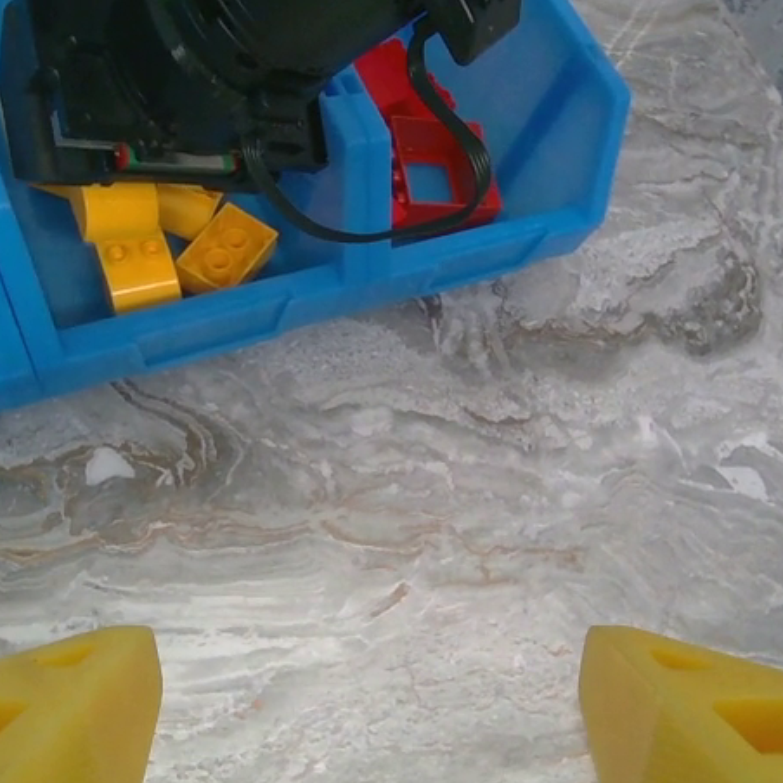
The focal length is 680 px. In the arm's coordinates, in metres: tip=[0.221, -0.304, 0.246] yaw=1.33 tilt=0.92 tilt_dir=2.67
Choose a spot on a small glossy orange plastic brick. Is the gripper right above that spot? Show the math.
Small glossy orange plastic brick: at (234, 248)
Spot straight below the gripper: (219, 707)
Offset right in the picture ≈ -0.016 m, after correcting for the viewing angle (in raw pixels, the point is right of the landing spot)
Offset up in the picture ≈ 0.214 m
Picture right, in the arm's axes = (cos(yaw), sin(yaw)) = (cos(1.33), sin(1.33)) = (0.238, 0.971)
Picture up, in the arm's axes = (-sin(yaw), cos(yaw)) = (-0.971, 0.238)
Move = offset right × picture right + offset up × picture up = -0.016 × (0.238, 0.971) + 0.214 × (-0.971, 0.238) = (-0.212, 0.035) m
New position = tip + move = (0.221, -0.304) + (-0.212, 0.035) = (0.009, -0.269) m
Distance to move = √((-0.212)² + 0.035²) = 0.215 m
Lined up (within 0.02 m)? 0.215 ≥ 0.02, so no
